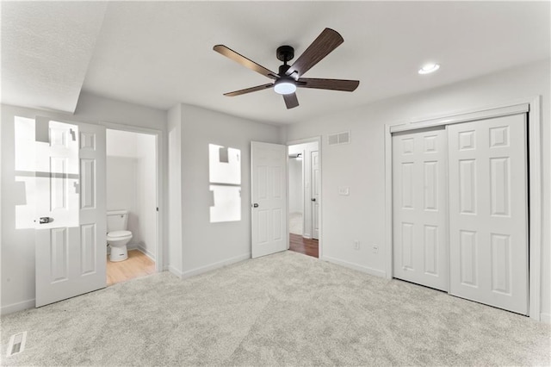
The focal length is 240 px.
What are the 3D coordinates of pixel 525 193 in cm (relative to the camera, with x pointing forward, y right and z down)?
(229, 243, 10)

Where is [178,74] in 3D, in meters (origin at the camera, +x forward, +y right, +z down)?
(2.40, -0.99, -1.11)

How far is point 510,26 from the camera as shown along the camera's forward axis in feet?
5.58

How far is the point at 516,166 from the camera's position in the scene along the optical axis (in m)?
2.32

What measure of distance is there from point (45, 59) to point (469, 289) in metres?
4.33

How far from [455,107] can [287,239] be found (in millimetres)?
3278

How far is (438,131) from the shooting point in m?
2.84

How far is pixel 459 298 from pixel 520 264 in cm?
68

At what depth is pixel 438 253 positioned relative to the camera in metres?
2.87

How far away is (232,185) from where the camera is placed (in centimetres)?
387

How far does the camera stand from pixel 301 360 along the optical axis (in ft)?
5.63

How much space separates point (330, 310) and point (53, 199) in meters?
3.20

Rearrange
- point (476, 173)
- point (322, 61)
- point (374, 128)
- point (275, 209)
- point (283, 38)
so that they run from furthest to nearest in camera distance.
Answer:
point (275, 209), point (374, 128), point (476, 173), point (322, 61), point (283, 38)

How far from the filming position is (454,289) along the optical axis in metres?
2.68

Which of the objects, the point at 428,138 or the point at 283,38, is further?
the point at 428,138

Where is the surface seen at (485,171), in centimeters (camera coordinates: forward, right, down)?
(249, 222, -13)

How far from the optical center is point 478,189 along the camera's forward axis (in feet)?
8.32

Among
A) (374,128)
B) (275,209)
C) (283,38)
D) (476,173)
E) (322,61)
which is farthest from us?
(275,209)

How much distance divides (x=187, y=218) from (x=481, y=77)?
12.7 ft

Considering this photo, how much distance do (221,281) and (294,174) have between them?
700 cm

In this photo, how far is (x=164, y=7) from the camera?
58.2 inches
